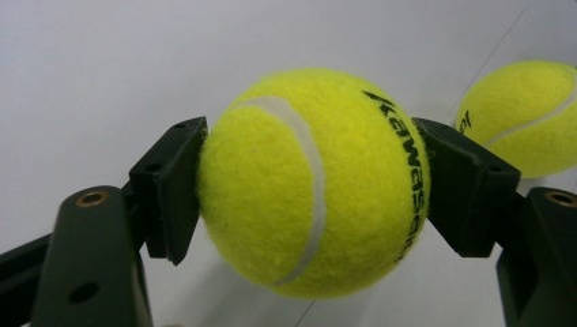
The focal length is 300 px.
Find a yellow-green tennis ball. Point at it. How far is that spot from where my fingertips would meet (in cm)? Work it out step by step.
Where the fingertips would meet: at (301, 150), depth ≈ 10.8 cm
Yellow-green tennis ball: at (313, 177), depth ≈ 7.2 cm
Forward = object depth − fingertip depth = 7.2 − 10.8 = -3.6 cm
Right of the fingertips ≈ 0.1 cm
Down from the fingertips ≈ 0.8 cm
Total distance = √(forward² + right² + down²) = √((-3.6)² + 0.1² + 0.8²) = 3.7 cm
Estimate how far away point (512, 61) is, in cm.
25.1
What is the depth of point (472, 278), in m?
0.159
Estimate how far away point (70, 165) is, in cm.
15.8
